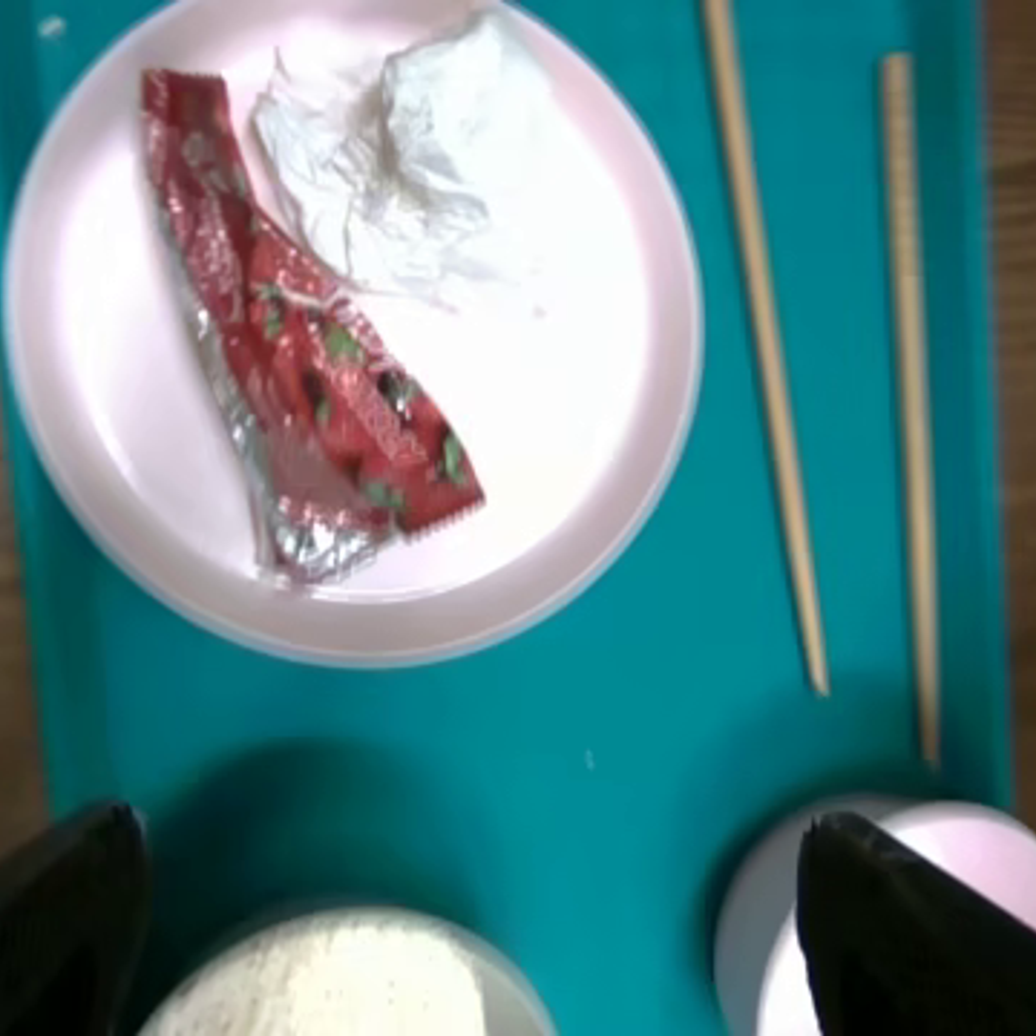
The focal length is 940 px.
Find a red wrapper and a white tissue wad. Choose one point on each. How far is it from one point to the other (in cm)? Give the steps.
Red wrapper: at (369, 473), depth ≈ 25.3 cm
White tissue wad: at (401, 139), depth ≈ 23.4 cm
Offset across the image ≈ 8.3 cm
Depth offset = 25.3 - 23.4 = 1.9 cm
Straight-line distance = √(offset across the image² + depth offset²) = √(8.3² + 1.9²) = 8.5 cm
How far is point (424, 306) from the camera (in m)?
0.271
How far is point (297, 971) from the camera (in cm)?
26.5
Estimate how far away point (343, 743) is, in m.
0.274
